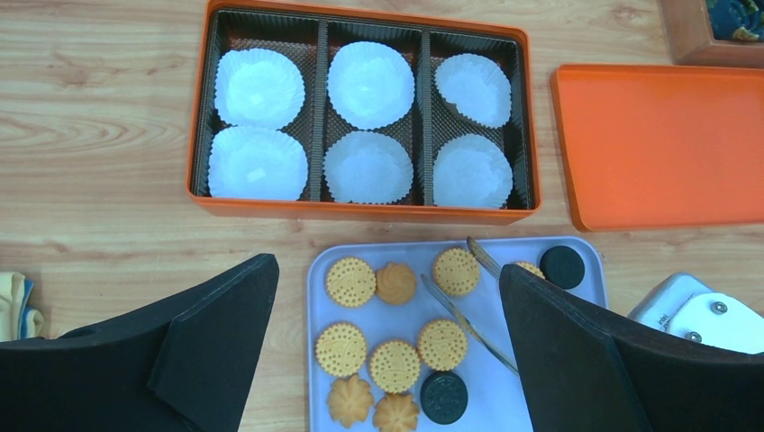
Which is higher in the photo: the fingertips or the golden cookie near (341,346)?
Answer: the fingertips
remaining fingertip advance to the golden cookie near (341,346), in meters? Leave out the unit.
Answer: 0.057
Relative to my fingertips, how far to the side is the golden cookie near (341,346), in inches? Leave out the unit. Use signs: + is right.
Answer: -1.7
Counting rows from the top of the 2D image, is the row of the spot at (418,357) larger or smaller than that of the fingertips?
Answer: larger
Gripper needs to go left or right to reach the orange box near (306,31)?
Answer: left
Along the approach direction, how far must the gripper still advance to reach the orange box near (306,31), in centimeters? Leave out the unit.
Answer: 31.6
